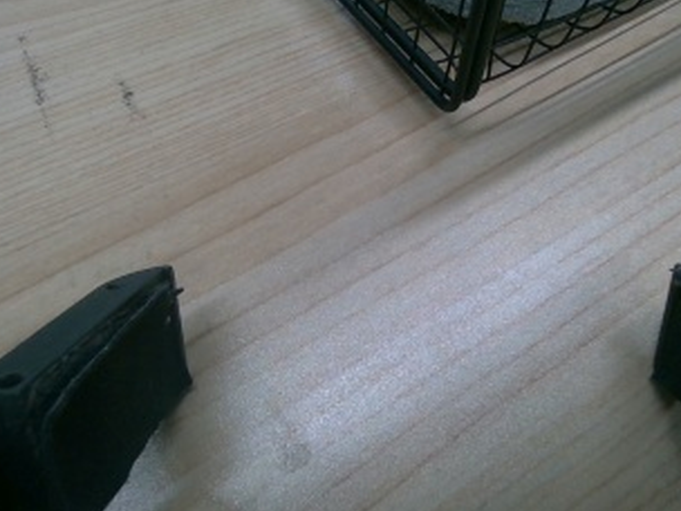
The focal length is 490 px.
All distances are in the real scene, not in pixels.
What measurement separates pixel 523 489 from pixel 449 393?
0.069 feet

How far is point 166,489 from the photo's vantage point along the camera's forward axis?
8.9cm

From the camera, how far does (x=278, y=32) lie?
5.57 inches

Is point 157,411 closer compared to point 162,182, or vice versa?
point 157,411

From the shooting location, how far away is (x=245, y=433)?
9.3 cm

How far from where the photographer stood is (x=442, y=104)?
116mm

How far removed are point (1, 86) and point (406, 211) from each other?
4.55 inches

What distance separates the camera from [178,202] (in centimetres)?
11.7

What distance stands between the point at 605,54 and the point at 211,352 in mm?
130

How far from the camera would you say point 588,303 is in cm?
10.0

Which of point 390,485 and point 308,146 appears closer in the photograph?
point 390,485

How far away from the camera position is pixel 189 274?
0.109 metres

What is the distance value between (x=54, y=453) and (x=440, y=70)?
107 millimetres

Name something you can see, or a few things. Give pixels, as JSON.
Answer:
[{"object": "wire basket", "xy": [460, 54]}]

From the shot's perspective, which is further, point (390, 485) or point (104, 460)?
point (390, 485)

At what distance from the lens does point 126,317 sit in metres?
0.071

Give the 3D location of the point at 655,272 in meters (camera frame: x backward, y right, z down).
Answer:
(-0.102, 0.069, 0.004)

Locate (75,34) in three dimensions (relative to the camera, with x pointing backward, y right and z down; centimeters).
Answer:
(-14.4, -7.7, -6.4)
